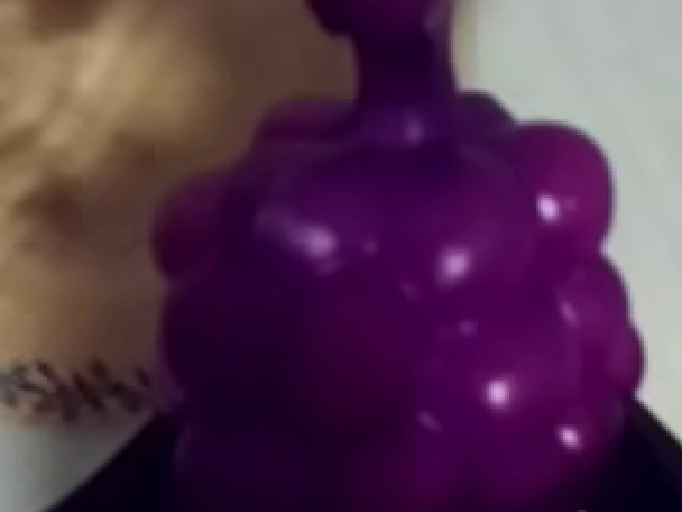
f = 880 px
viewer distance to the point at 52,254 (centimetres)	32.4
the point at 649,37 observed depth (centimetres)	35.1
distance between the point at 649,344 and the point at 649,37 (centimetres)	13.5
